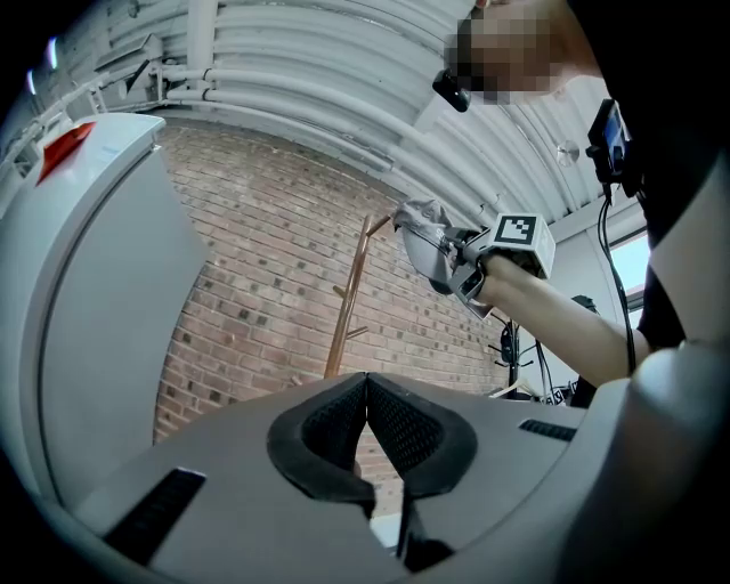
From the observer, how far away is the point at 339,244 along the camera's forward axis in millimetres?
909

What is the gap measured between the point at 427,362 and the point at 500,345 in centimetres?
94.9

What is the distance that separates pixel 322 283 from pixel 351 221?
443mm

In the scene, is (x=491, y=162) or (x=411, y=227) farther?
(x=491, y=162)

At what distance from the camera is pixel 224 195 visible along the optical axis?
2.326 ft

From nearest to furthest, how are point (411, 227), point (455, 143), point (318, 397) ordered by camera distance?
point (318, 397) → point (411, 227) → point (455, 143)

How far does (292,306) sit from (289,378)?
30.2 cm

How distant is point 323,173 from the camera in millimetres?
1030

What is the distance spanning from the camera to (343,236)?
0.936m

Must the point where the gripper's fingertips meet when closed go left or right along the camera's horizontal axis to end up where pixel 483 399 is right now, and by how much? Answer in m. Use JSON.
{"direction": "right", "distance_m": 0.050}

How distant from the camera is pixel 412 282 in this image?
41.00 inches

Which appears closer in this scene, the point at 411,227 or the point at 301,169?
the point at 411,227

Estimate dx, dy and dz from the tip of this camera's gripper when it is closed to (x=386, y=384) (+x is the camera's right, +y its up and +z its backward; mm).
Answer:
(4, -1, 19)

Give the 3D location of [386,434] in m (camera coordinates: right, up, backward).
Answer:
(0.012, -0.083, -0.082)

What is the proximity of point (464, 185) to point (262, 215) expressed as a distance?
5.001ft

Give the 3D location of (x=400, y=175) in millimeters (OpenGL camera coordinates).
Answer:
(275, 878, -1158)

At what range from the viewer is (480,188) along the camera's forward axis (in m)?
1.062

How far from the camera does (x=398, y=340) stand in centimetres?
87.9

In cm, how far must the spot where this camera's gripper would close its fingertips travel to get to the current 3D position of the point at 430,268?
25.0

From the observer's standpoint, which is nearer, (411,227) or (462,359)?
(411,227)

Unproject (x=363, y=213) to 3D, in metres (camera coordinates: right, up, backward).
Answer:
(-0.010, 0.490, -1.053)

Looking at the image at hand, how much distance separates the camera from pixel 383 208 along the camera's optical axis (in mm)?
1153

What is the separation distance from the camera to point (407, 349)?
885mm

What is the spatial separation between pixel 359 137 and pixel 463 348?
1.609 metres

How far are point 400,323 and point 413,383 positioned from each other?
0.851 metres

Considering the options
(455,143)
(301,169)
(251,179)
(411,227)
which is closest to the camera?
(411,227)

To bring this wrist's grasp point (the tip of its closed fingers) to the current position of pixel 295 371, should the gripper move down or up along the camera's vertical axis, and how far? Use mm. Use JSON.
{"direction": "down", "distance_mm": 281}
